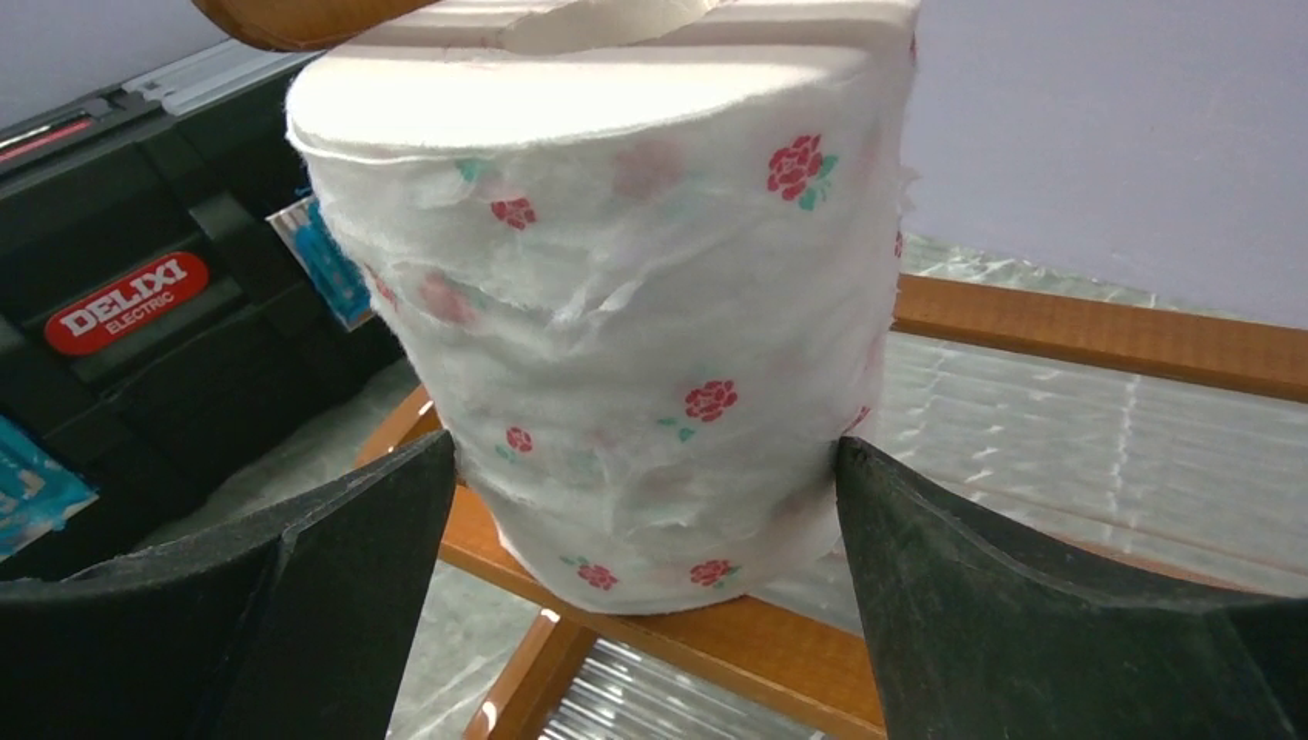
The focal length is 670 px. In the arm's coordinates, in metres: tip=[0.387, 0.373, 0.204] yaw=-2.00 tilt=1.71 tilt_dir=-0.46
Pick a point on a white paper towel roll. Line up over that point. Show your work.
White paper towel roll: at (611, 211)
Where the gripper would land: (640, 451)
Gap right in the image ≈ 0.012 m, ignoring height (the point only appears left of the landing spot because of the viewpoint)
Gap up in the image ≈ -0.022 m, ignoring height (the point only appears above the landing spot because of the viewpoint)
Image right, in the arm's axes = (cos(yaw), sin(yaw)) = (cos(-2.00), sin(-2.00)) = (-0.416, -0.909)
Image up, in the arm's axes = (-sin(yaw), cos(yaw)) = (0.909, -0.416)
Move = gap right × image right + gap up × image up = 0.012 × (-0.416, -0.909) + (-0.022) × (0.909, -0.416) = (-0.025, -0.002) m
Goal = tip + move = (0.387, 0.373) + (-0.025, -0.002) = (0.362, 0.371) m
Length of the move = √((-0.025)² + (-0.002)²) = 0.025 m
Lined up to begin with (within 0.02 m)? 0.025 ≥ 0.02, so no
